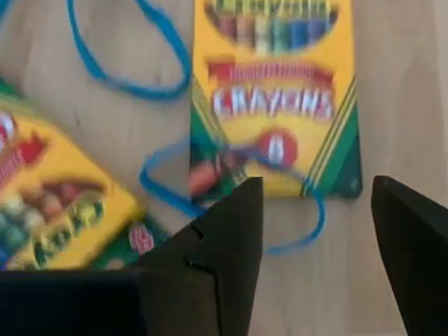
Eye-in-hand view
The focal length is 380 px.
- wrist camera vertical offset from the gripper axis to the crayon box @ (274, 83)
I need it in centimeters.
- The crayon box @ (274, 83) is 1.7 centimetres up.
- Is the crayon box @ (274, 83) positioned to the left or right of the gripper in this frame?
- Easy: left.
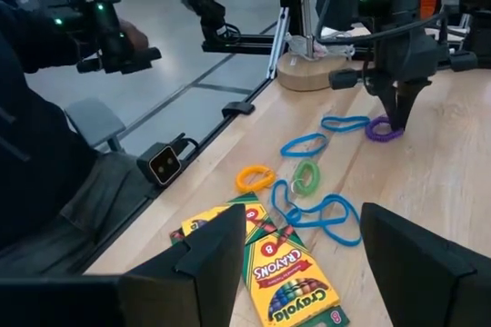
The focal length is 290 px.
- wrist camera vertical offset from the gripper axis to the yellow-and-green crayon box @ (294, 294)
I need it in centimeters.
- The yellow-and-green crayon box @ (294, 294) is 15.4 centimetres down.
